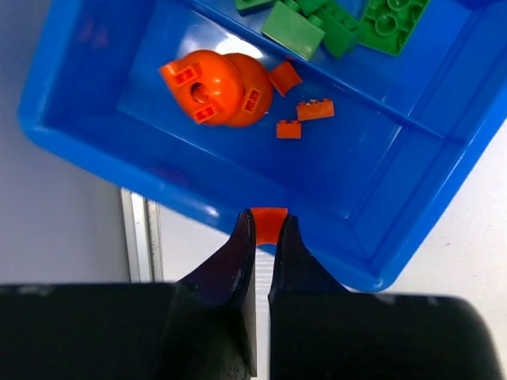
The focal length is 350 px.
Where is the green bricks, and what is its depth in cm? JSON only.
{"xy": [396, 7], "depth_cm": 19.9}
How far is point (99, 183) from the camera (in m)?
0.238
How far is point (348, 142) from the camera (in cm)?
24.6
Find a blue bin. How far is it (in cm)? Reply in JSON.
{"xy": [90, 142], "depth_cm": 16.5}
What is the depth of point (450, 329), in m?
0.031
